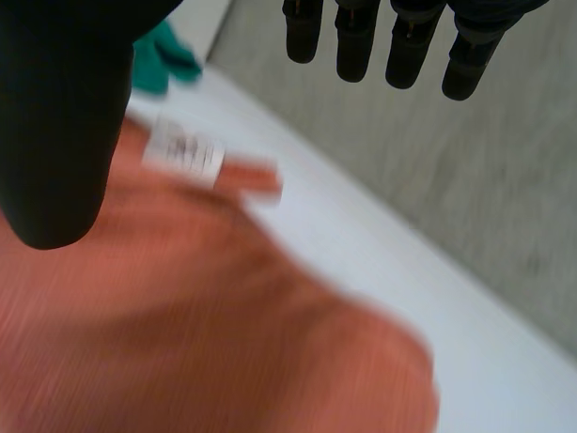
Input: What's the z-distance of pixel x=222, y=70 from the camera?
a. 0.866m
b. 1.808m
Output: a. 0.866m
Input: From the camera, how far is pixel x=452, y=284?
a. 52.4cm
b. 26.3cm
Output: a. 52.4cm
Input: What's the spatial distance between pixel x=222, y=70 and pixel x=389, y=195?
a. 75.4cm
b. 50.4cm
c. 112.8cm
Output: b. 50.4cm
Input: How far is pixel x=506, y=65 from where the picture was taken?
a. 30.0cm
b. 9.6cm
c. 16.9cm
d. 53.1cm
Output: d. 53.1cm
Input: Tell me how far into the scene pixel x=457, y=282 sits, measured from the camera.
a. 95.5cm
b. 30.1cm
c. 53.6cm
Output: c. 53.6cm
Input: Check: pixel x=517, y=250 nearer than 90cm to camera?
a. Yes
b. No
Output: a. Yes
